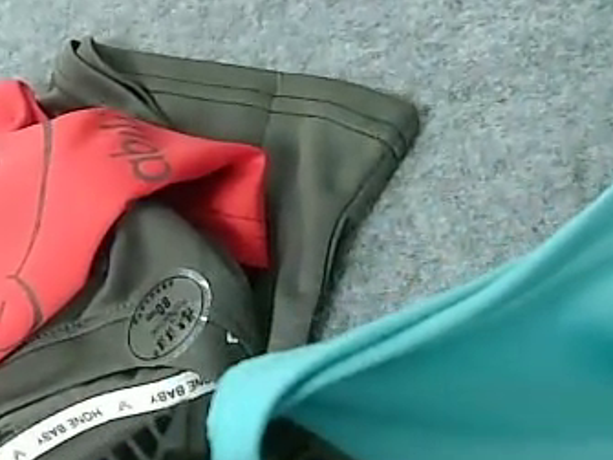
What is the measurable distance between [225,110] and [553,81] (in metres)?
0.124

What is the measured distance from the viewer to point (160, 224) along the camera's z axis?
26.7cm

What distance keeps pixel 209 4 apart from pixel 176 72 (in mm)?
35

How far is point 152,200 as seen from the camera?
10.55 inches

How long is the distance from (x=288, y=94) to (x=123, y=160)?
0.263ft

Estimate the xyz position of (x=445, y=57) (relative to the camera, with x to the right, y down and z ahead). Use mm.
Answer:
(50, -62, 306)

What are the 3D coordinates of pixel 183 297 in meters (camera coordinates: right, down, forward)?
(-0.040, 0.022, 0.265)

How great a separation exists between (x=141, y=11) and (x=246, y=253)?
0.497 ft

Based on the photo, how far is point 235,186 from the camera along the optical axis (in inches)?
11.32

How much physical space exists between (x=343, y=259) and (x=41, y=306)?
0.104m

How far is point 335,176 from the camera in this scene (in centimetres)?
28.7

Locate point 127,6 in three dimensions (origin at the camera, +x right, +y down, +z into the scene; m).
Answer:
(-0.083, -0.103, 0.387)

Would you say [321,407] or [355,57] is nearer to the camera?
[321,407]

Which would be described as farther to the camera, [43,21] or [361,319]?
[43,21]

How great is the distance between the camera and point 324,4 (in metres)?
0.338

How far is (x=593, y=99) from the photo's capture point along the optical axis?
0.277 m

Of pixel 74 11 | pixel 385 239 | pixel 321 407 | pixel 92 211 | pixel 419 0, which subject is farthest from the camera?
pixel 74 11

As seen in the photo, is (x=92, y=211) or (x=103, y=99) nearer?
(x=92, y=211)

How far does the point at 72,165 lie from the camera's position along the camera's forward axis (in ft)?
0.886

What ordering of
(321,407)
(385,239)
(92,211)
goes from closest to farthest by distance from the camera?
(321,407)
(92,211)
(385,239)

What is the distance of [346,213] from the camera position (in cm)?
28.2

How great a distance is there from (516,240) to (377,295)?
0.048 meters

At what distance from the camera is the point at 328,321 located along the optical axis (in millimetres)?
284
